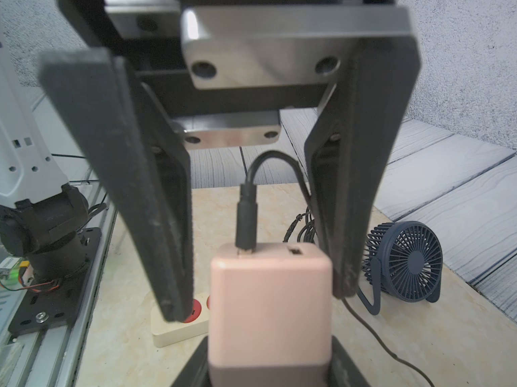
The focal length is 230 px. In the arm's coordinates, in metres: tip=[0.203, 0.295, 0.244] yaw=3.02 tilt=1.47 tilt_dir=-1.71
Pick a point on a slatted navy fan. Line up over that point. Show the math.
Slatted navy fan: at (403, 251)
Spot straight below the gripper: (272, 339)
Error right in the image ~ 0.229 m
Error up in the image ~ 0.222 m
Image right, in the arm's axes = (cos(yaw), sin(yaw)) = (cos(3.02), sin(3.02)) = (-0.993, 0.121)
Image up, in the arm's axes = (-sin(yaw), cos(yaw)) = (-0.121, -0.993)
Move = error right * image right + error up * image up = 0.229 * (-0.993, 0.121) + 0.222 * (-0.121, -0.993) = (-0.254, -0.193) m
Target = tip + move = (0.203, 0.295) + (-0.254, -0.193) = (-0.051, 0.102) m
Length of the move = sqrt((-0.254)**2 + (-0.193)**2) = 0.319 m
Lined up before the move (within 0.02 m)? 0.319 >= 0.02, so no
